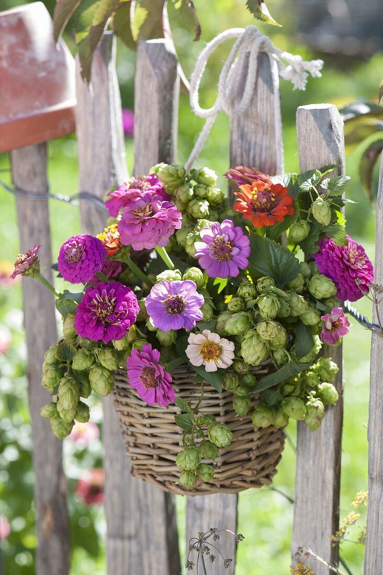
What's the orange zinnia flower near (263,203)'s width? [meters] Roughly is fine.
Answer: 0.06
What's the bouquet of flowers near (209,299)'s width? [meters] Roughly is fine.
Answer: 0.36
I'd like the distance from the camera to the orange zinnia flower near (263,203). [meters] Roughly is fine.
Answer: 1.03
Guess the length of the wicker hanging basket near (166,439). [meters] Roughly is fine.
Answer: 0.19
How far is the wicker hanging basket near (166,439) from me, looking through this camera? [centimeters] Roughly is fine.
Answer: 107
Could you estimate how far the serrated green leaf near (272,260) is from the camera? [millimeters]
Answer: 1032
